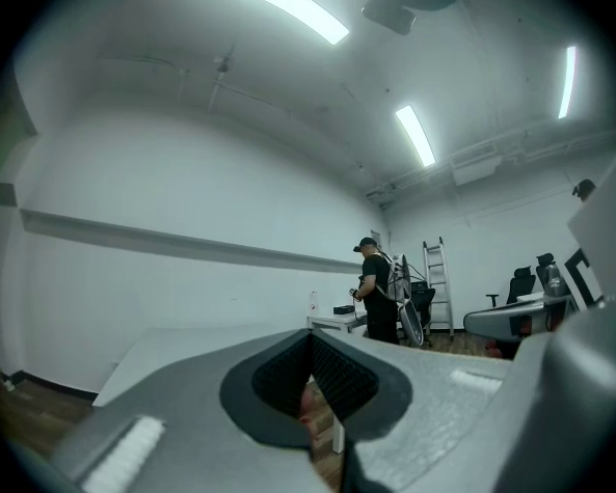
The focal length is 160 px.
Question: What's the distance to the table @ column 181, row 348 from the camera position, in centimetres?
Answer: 58.2cm.

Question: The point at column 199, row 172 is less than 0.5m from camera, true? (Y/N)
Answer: N.

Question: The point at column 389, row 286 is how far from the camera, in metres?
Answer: 1.273m.

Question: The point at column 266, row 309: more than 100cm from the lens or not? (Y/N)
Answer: Y.

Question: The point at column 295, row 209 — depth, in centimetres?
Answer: 186.2cm.

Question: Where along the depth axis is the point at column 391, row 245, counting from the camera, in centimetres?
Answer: 337.4cm.

